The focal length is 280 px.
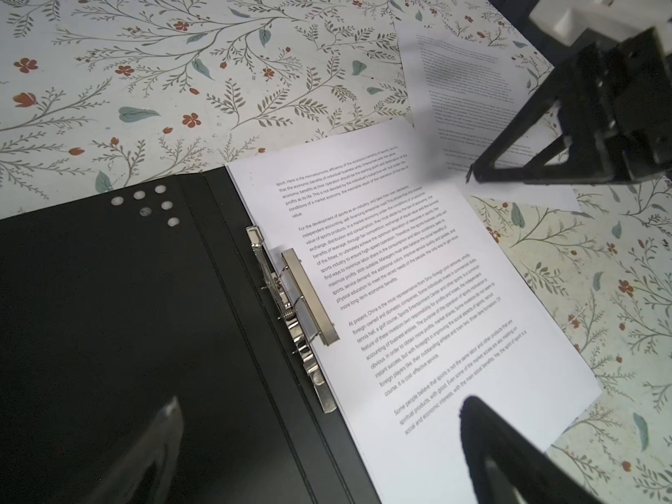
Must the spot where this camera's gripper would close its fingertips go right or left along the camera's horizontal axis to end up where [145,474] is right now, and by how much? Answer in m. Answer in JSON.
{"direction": "left", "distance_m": 0.046}

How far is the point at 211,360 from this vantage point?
179mm

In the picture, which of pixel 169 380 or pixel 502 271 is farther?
pixel 502 271

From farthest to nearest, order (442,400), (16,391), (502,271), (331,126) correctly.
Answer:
(331,126), (502,271), (442,400), (16,391)

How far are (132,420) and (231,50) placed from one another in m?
0.338

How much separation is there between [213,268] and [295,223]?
0.074 m

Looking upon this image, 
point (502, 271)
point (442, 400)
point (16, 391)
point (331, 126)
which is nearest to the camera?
point (16, 391)

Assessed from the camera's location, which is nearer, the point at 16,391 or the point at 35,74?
the point at 16,391

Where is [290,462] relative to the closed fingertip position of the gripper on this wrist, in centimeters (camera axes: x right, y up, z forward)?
(-2.2, -6.8, 7.6)

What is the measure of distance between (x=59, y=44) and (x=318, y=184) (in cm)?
27.1

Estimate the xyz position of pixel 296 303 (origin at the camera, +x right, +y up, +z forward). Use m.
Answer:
(-0.029, -0.035, 0.206)

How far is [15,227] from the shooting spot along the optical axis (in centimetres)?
17.7

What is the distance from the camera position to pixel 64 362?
157mm

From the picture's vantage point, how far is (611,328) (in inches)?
11.56

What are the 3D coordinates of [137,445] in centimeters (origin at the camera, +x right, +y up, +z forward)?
(-5.1, -4.6, 7.0)

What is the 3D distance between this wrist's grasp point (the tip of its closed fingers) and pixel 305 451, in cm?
10.4

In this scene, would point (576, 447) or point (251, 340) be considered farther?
point (576, 447)

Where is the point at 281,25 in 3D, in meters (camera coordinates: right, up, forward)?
(-0.070, 0.267, 0.352)

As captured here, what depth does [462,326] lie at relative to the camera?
0.803 ft

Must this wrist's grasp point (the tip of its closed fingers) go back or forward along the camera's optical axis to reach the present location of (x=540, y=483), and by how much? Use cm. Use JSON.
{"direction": "back", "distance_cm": 3.0}

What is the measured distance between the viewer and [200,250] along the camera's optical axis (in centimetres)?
20.5

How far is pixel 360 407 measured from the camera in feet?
0.637

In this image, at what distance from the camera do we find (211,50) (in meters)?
0.300

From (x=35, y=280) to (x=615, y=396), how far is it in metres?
0.456

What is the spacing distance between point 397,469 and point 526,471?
14.6 cm

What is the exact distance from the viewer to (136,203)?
0.674 feet

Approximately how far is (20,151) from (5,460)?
196 millimetres
